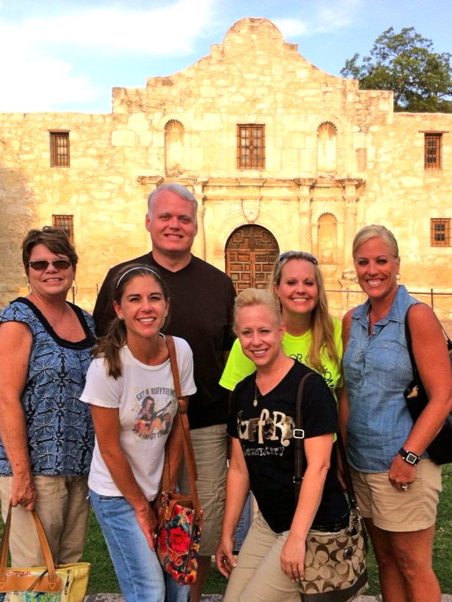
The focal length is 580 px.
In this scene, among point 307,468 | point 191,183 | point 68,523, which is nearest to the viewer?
point 307,468

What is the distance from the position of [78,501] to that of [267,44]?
16904 mm

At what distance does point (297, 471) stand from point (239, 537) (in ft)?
7.14

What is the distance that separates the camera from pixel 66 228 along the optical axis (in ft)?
58.5

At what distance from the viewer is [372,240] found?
323 cm

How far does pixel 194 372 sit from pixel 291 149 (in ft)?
49.8

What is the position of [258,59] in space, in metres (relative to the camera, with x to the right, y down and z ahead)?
(0.99, -7.23, 17.50)

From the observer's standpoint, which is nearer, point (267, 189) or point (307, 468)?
point (307, 468)

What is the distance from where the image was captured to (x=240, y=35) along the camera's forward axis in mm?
17531

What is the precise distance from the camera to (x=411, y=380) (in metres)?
3.02

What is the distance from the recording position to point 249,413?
2773 mm

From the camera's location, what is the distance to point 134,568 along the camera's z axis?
8.99 feet

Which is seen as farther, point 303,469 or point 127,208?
point 127,208

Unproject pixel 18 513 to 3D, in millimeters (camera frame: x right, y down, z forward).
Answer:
(-1038, 1063, 2916)

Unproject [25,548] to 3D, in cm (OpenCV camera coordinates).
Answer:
(-101, 124, 293)

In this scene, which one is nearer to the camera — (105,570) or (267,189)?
(105,570)

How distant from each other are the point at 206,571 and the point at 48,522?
1233 mm

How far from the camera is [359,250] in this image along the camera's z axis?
3.27 metres

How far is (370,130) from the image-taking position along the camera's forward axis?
17.7m

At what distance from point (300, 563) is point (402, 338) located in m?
1.22

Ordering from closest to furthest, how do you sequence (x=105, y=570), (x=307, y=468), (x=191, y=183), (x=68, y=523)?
(x=307, y=468), (x=68, y=523), (x=105, y=570), (x=191, y=183)

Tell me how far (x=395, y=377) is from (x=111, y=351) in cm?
145

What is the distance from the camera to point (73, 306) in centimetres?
346
